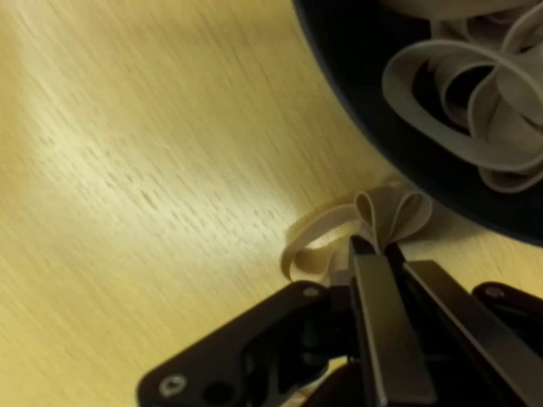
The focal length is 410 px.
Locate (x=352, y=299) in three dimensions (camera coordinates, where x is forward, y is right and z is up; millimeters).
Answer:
(117, 23, -28)

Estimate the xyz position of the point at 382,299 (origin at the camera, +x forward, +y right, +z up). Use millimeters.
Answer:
(108, 30, -26)

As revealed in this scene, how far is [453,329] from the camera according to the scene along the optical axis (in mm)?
99

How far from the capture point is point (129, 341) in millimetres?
215

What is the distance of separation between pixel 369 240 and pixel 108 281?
0.125 meters

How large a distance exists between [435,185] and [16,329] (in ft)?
0.731

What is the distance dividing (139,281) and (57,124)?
0.078 meters

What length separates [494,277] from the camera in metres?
0.170

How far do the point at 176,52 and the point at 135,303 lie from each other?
11.9cm

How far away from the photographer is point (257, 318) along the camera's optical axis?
105 mm

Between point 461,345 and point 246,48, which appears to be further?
point 246,48

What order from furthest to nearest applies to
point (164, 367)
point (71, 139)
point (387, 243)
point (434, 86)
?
point (71, 139) > point (387, 243) > point (434, 86) > point (164, 367)

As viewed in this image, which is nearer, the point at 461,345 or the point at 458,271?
the point at 461,345

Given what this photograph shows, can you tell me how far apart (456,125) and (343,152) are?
1.69 inches

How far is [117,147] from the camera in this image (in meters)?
0.178

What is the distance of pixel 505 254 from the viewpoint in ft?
0.546

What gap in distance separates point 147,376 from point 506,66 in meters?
0.122

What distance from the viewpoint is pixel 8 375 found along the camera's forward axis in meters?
0.238

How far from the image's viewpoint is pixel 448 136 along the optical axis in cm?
12.1

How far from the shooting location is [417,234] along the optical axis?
0.556 feet

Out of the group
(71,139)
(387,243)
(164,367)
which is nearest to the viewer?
(164,367)

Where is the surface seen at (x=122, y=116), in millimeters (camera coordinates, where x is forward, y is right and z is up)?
(172, -60, 35)
